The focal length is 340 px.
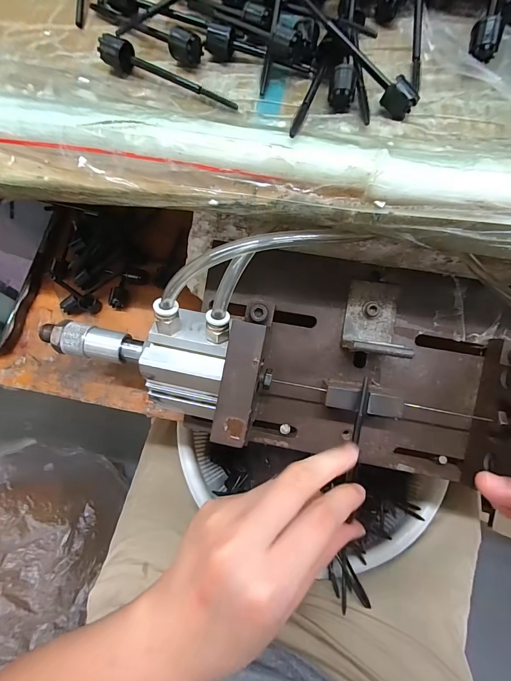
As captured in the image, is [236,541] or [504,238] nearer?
[236,541]

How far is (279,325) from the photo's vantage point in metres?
0.253

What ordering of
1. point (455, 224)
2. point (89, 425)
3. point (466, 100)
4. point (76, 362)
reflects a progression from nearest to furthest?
point (455, 224), point (466, 100), point (76, 362), point (89, 425)

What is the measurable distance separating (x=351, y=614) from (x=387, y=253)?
14.83 inches

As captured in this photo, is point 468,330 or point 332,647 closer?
point 468,330

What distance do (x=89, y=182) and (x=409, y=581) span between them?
0.494m

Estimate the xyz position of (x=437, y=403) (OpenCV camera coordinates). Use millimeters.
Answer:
(132, 46, 244)

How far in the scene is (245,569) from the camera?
142 millimetres

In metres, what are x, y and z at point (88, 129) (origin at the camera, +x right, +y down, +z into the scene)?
(-0.087, -0.110, 0.175)

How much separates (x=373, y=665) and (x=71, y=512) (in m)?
0.481

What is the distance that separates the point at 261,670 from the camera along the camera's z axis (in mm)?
283

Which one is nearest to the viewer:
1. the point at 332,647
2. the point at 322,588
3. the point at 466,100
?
the point at 466,100

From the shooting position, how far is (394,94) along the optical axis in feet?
0.579

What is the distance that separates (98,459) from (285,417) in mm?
723

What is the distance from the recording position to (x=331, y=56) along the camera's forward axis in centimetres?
18.4

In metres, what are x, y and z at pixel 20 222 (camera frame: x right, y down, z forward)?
(-0.311, -0.157, 0.444)

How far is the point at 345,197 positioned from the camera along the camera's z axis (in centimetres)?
16.9

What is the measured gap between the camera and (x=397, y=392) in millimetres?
247

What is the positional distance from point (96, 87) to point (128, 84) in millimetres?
18

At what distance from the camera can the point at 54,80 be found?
0.197m

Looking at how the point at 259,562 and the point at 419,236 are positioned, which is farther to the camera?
the point at 419,236

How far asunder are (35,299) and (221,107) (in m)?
0.240

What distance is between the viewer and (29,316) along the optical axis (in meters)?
0.307
